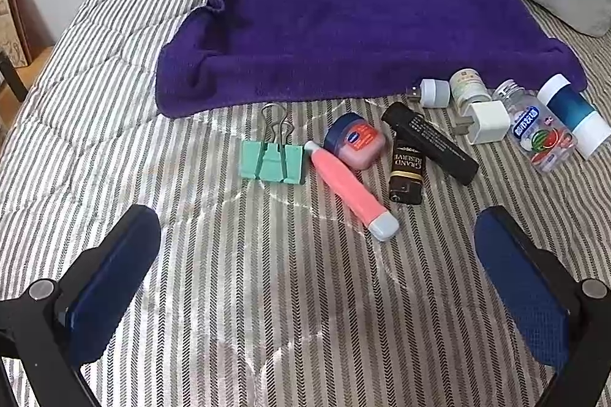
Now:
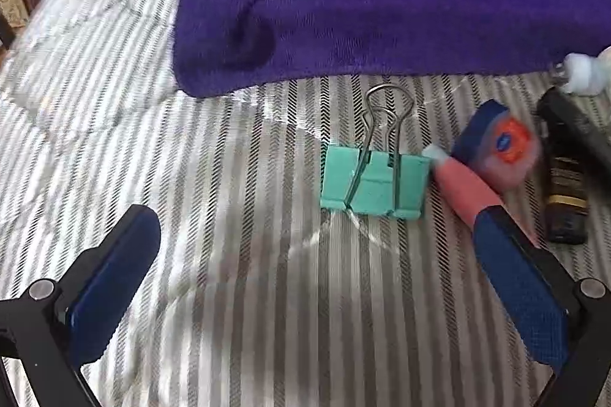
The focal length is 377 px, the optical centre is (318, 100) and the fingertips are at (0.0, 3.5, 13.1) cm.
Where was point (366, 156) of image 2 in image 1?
[265, 146]
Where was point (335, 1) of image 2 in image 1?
[253, 57]
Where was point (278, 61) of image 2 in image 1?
[221, 95]
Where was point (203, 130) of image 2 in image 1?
[174, 137]
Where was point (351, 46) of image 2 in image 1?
[264, 84]
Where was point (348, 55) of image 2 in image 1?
[264, 89]
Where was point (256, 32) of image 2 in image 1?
[206, 78]
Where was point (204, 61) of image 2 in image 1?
[175, 96]
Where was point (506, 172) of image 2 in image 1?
[355, 155]
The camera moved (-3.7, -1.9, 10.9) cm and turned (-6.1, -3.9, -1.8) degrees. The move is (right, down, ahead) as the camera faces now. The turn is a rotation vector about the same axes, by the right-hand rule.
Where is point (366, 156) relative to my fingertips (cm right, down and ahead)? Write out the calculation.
Match in image 1: (265, 146)
Lens distortion: small
Without the rotation = (265, 146) rotated by (6.1, 3.9, 1.8) degrees = (290, 104)
Disparity in x = 290 - 366 = -76 px
Pixels from centre = 290 - 318 = -28 px
Depth = (focal length * move right - pixels from centre * move ahead) / disparity = (377 * (-3.7) - (-28) * 10.9) / (-76) = (-1394.9 - (-305.2)) / (-76) = -1089.7 / (-76) = 14.3 cm
Right of the camera = (x - centre x) * depth / focal length = (366 - 318) * 14.3 / 377 = 1.8 cm
Down from the camera = (y - centre y) * depth / focal length = (156 - 100) * 14.3 / 377 = 2.1 cm
From the fingertips = (right, down, depth) - fingertips = (1.8, 2.1, 14.3) - (0.0, 3.5, 13.1) = (1.8, -1.4, 1.2) cm
If I closed now, would that point be between the fingertips? maybe
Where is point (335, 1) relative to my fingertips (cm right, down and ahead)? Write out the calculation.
Match in image 1: (253, 57)
Lens distortion: small
Without the rotation = (253, 57) rotated by (6.1, 3.9, 1.8) degrees = (280, 15)
Disparity in x = 280 - 335 = -55 px
Pixels from centre = 280 - 318 = -38 px
Depth = (focal length * move right - pixels from centre * move ahead) / disparity = (377 * (-3.7) - (-38) * 10.9) / (-55) = (-1394.9 - (-414.2)) / (-55) = -980.7 / (-55) = 17.8 cm
Right of the camera: about 0.8 cm
Down from the camera: about -4.8 cm
From the fingertips = (right, down, depth) - fingertips = (0.8, -4.8, 17.8) - (0.0, 3.5, 13.1) = (0.8, -8.3, 4.7) cm
If I closed now, would that point be between the fingertips? no
